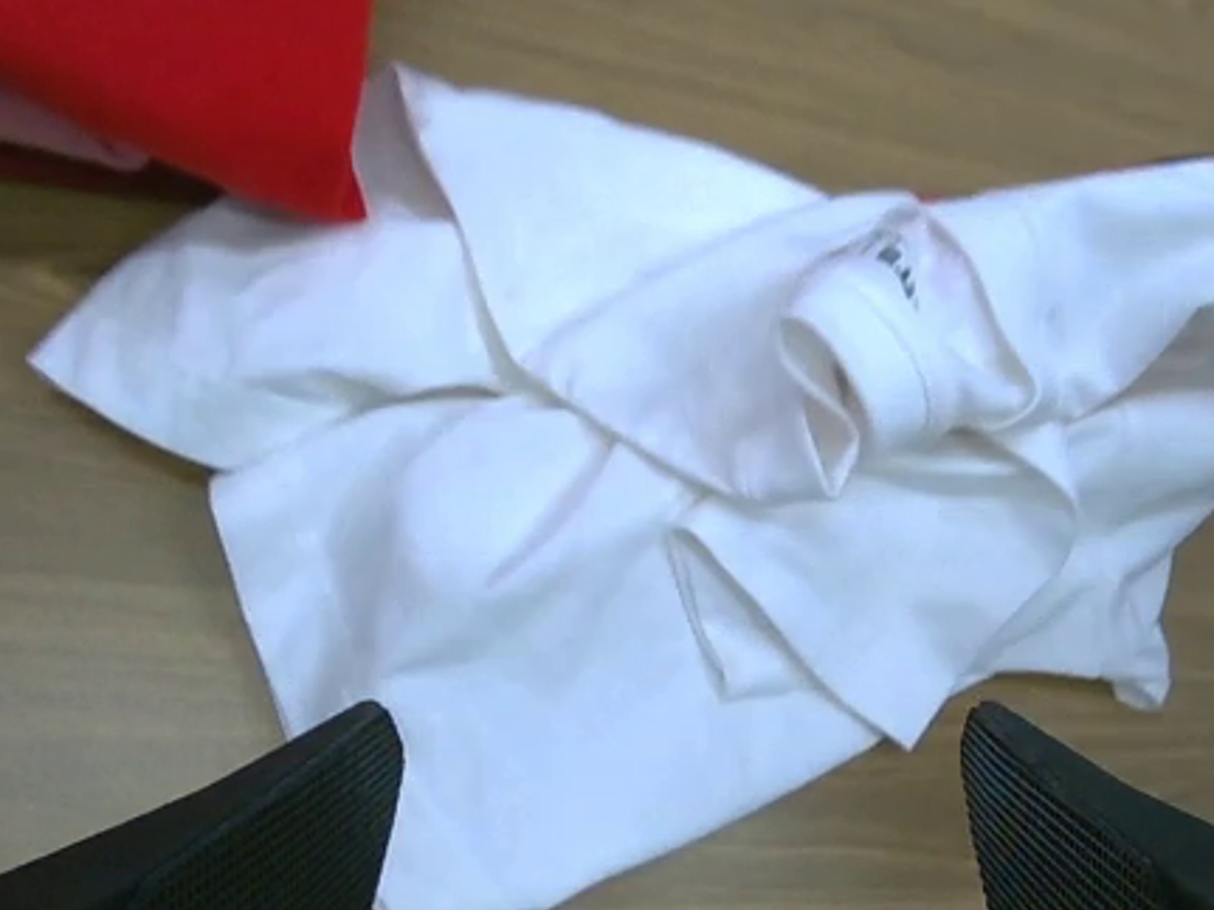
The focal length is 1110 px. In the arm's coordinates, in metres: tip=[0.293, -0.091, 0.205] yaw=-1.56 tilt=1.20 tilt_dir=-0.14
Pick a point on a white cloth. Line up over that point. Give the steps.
White cloth: pixel (646, 463)
Spot straight below the gripper: (472, 828)
Error right in the image ≈ 0.040 m
Error up in the image ≈ 0.104 m
Image right, in the arm's axes = (cos(yaw), sin(yaw)) = (cos(-1.56), sin(-1.56)) = (0.011, -1.000)
Image up, in the arm's axes = (-sin(yaw), cos(yaw)) = (1.000, 0.011)
Move = error right · image right + error up · image up = 0.040 · (0.011, -1.000) + 0.104 · (1.000, 0.011) = (0.104, -0.039) m
Target = tip + move = (0.293, -0.091) + (0.104, -0.039) = (0.397, -0.130) m
Distance to move = √(0.104² + (-0.039)²) = 0.111 m
Lined up before moving (within 0.02 m)? 0.111 ≥ 0.02, so no
